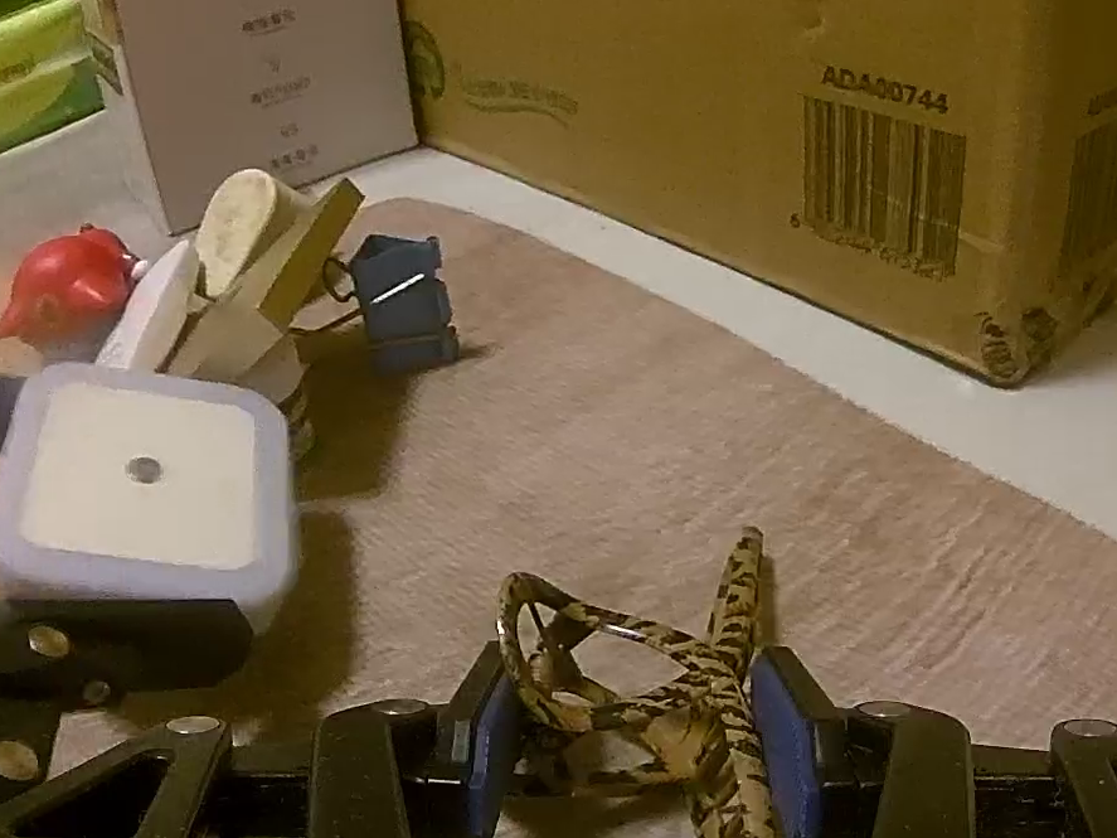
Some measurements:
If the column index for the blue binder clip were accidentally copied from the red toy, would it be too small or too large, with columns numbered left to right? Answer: too small
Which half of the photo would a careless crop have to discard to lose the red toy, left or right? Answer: left
